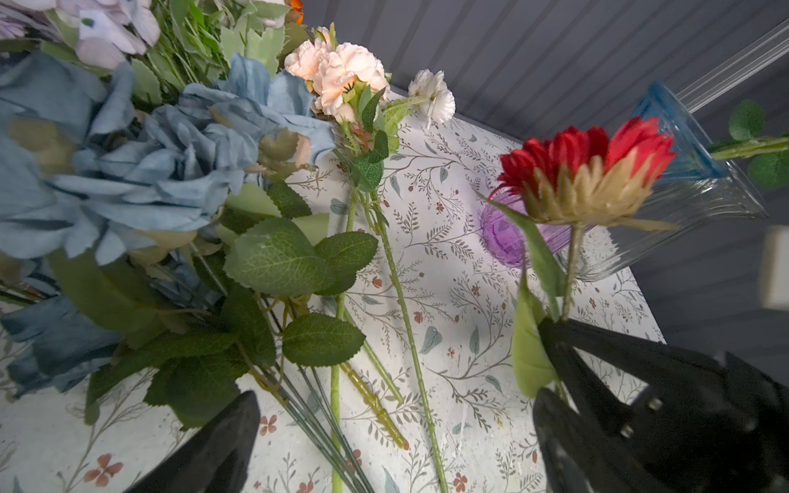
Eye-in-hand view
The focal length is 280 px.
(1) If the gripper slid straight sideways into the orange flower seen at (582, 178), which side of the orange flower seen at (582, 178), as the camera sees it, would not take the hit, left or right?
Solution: Right
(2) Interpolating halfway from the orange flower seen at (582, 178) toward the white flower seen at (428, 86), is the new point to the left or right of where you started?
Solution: Left
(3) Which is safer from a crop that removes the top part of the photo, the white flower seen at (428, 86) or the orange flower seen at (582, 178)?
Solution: The orange flower
